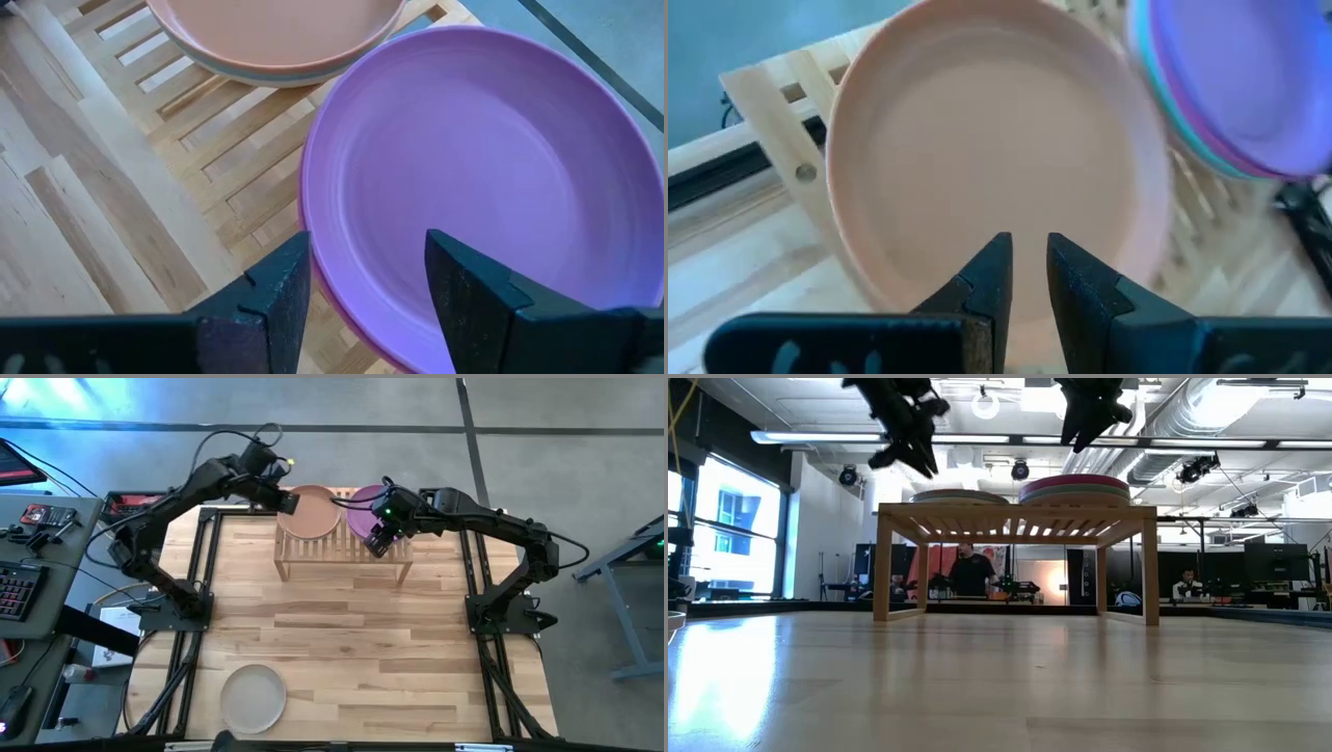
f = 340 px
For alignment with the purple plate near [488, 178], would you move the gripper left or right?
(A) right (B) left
(A)
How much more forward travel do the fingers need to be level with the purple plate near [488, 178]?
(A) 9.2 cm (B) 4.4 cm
(A)
